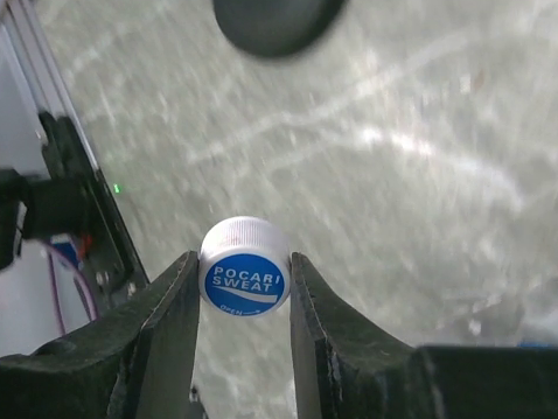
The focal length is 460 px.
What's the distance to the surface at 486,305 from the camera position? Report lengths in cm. Maybe 24.5 centimeters.
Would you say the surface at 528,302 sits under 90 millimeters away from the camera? No.
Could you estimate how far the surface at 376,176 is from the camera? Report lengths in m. Somewhere near 0.276 meters.
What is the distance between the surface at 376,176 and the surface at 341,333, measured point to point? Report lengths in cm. I'd say 20.5 centimeters.
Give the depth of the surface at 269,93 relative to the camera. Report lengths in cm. Approximately 31.9 centimeters.
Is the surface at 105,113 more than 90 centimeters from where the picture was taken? No.
